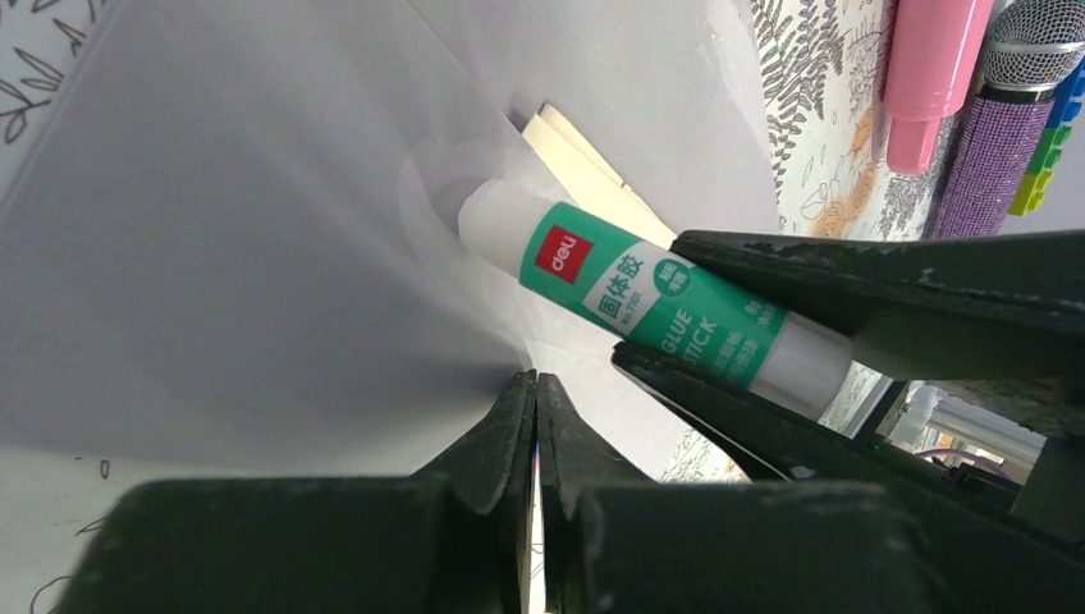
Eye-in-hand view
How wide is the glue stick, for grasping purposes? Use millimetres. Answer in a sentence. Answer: The width across the glue stick works out to 18 millimetres.
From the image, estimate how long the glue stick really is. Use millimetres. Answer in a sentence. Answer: At full length, the glue stick measures close to 79 millimetres.
